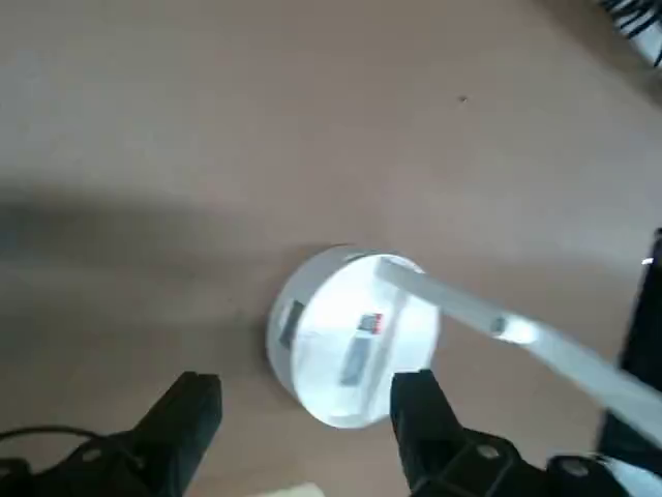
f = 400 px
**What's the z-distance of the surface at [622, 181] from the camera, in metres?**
0.479 metres

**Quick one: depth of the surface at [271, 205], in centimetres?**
24.2 centimetres

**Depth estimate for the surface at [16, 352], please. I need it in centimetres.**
18.6 centimetres

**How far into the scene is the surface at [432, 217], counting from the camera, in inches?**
12.5 inches

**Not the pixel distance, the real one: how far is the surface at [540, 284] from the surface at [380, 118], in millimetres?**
268 millimetres

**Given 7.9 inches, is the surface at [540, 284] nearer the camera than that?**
no

